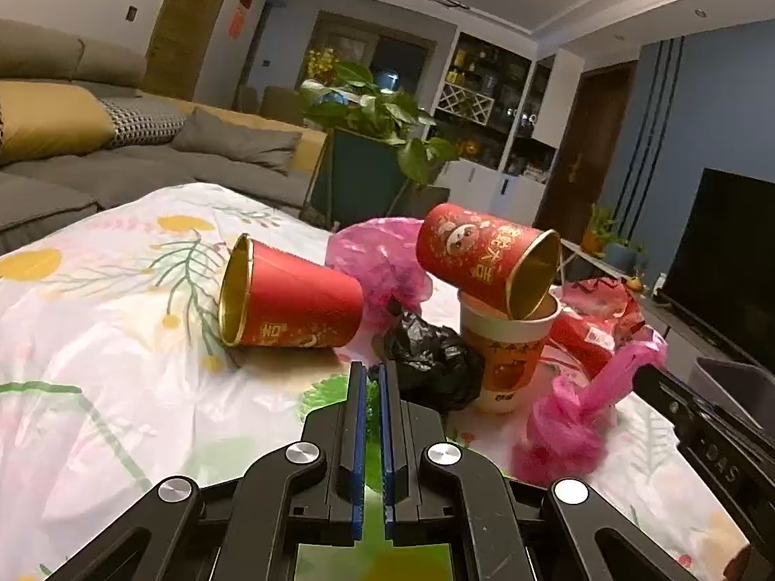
**4 centimeters wide hole, the red cup located at (276, 299) pass or not
Answer in JSON.**
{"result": false}

**Guess how far the red cup located at (276, 299) is from the lens. (in centimetres) Answer in JSON.**
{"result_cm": 22.7}

